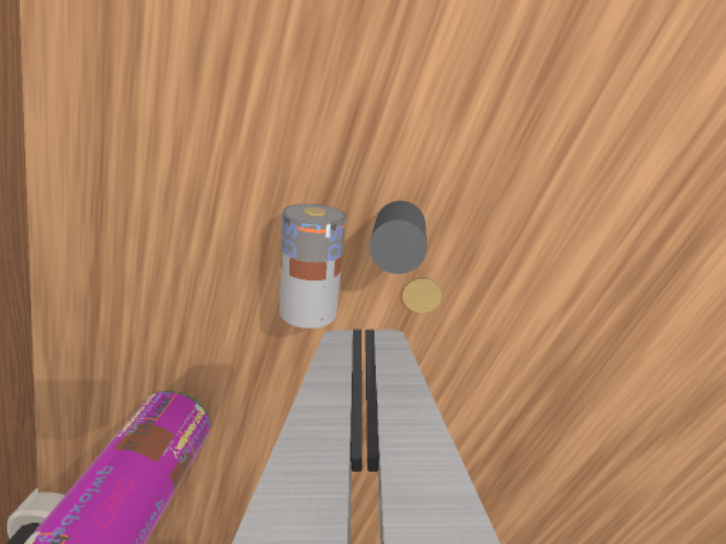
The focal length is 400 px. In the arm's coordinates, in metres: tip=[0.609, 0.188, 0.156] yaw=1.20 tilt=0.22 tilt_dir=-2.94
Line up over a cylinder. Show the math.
Cylinder: pixel (399, 238)
Spot straight below the gripper: (383, 237)
Gap right in the image ≈ 0.008 m
Gap up in the image ≈ 0.000 m
Image right, in the arm's axes = (cos(yaw), sin(yaw)) = (cos(1.20), sin(1.20)) = (0.362, 0.932)
Image up, in the arm's axes = (-sin(yaw), cos(yaw)) = (-0.932, 0.362)
Move = gap right * image right + gap up * image up = 0.008 * (0.362, 0.932) + 0.000 * (-0.932, 0.362) = (0.003, 0.007) m
Goal = tip + move = (0.609, 0.188) + (0.003, 0.007) = (0.612, 0.195) m
Distance to move = sqrt(0.003^2 + 0.007^2) = 0.008 m
Lined up before the move (within 0.02 m)? 0.008 < 0.02, so yes
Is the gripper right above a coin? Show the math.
Coin: pixel (421, 295)
Spot straight below the gripper: (383, 237)
Gap right in the image ≈ 0.021 m
Gap up in the image ≈ -0.048 m
Image right, in the arm's axes = (cos(yaw), sin(yaw)) = (cos(1.20), sin(1.20)) = (0.362, 0.932)
Image up, in the arm's axes = (-sin(yaw), cos(yaw)) = (-0.932, 0.362)
Move = gap right * image right + gap up * image up = 0.021 * (0.362, 0.932) + (-0.048) * (-0.932, 0.362) = (0.052, 0.002) m
Goal = tip + move = (0.609, 0.188) + (0.052, 0.002) = (0.661, 0.190) m
Distance to move = sqrt(0.052^2 + 0.002^2) = 0.052 m
Lined up (within 0.02 m)? 0.052 >= 0.02, so no
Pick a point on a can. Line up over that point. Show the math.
Can: pixel (131, 476)
Spot straight below the gripper: (383, 237)
Gap right in the image ≈ -0.142 m
Gap up in the image ≈ -0.139 m
Image right, in the arm's axes = (cos(yaw), sin(yaw)) = (cos(1.20), sin(1.20)) = (0.362, 0.932)
Image up, in the arm's axes = (-sin(yaw), cos(yaw)) = (-0.932, 0.362)
Move = gap right * image right + gap up * image up = -0.142 * (0.362, 0.932) + (-0.139) * (-0.932, 0.362) = (0.078, -0.183) m
Goal = tip + move = (0.609, 0.188) + (0.078, -0.183) = (0.687, 0.005) m
Distance to move = sqrt(0.078^2 + (-0.183)^2) = 0.199 m
Lined up before the move (within 0.02 m)? 0.199 >= 0.02, so no
